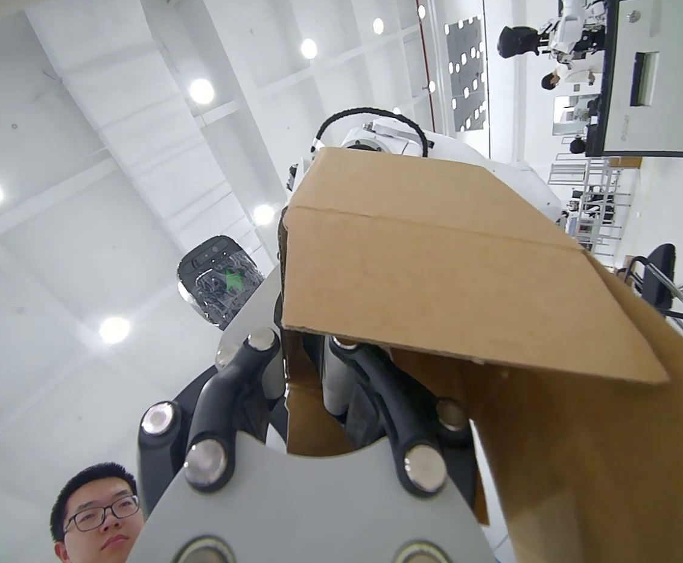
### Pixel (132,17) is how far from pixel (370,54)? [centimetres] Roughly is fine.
376 cm

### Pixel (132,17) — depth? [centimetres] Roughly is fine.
254 cm

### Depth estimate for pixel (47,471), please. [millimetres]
3043 mm

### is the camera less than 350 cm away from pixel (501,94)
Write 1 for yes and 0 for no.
0

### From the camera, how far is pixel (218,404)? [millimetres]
70 mm

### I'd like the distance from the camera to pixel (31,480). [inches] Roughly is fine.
116 in

